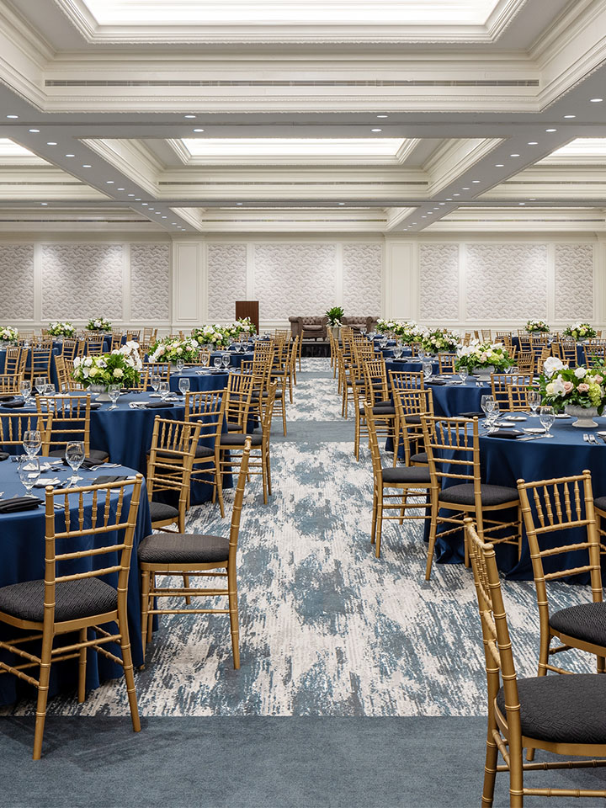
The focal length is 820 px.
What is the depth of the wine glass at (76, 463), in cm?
367.4
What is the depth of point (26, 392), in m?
6.805
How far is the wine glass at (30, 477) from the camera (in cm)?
388.7
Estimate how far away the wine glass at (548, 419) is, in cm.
518.8
